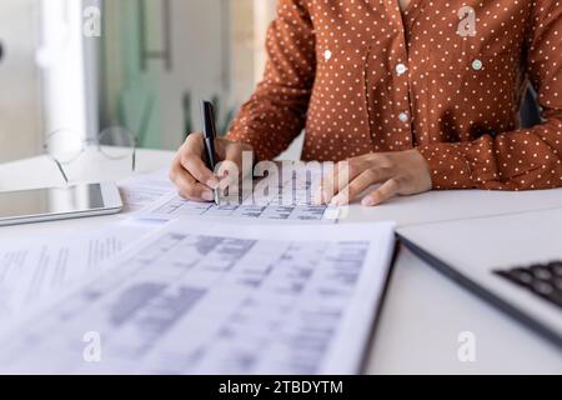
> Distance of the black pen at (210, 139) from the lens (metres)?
1.170 metres, roughly.
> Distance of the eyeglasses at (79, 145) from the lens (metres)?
1.485 metres, roughly.
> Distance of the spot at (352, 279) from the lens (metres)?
0.831 metres, roughly.
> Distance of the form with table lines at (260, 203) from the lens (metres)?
1.077 metres, roughly.
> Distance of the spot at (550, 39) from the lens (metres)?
1.261 metres, roughly.
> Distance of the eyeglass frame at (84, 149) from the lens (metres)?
1.462 metres, roughly.
